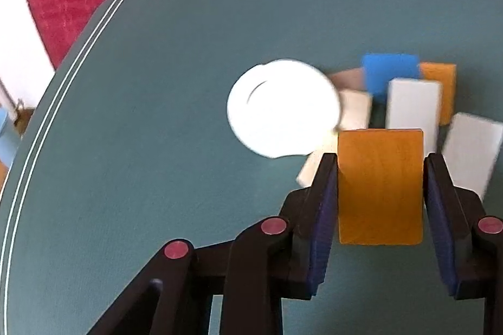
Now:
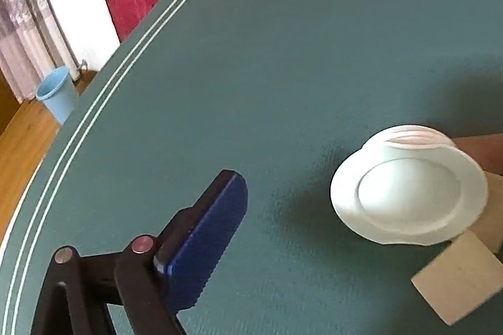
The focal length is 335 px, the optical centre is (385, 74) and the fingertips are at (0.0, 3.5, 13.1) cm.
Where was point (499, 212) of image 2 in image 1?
[350, 118]
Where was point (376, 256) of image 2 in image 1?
[271, 167]
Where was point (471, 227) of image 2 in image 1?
[332, 130]
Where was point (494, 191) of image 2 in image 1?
[344, 102]
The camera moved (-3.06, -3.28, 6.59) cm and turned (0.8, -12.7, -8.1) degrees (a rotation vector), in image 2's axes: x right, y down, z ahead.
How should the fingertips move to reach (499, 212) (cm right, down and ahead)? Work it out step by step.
In image 1: (350, 118)
Lens distortion: too large to triangulate
Depth ≈ 14.0 cm
Right of the camera ≈ 5.3 cm
Down from the camera ≈ 6.4 cm
Offset = (right, down, depth) − fingertips = (5.3, 6.4, 14.0) − (0.0, 3.5, 13.1) = (5.3, 2.9, 0.9) cm
Between the fingers? no
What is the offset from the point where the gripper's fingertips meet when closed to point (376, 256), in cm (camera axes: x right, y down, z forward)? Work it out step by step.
In image 1: (271, 167)
Lens distortion: too large to triangulate
Depth ≈ 14.1 cm
Right of the camera ≈ -0.4 cm
Down from the camera ≈ 8.6 cm
Offset = (right, down, depth) − fingertips = (-0.4, 8.6, 14.1) − (0.0, 3.5, 13.1) = (-0.4, 5.1, 1.0) cm
Between the fingers? no
